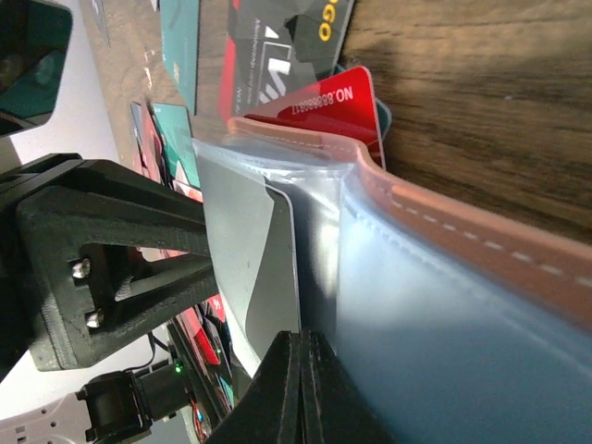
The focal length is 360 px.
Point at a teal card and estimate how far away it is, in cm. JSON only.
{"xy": [171, 117], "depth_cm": 23.7}
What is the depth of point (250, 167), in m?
0.085
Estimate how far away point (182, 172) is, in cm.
24.7
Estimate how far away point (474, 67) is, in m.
0.060
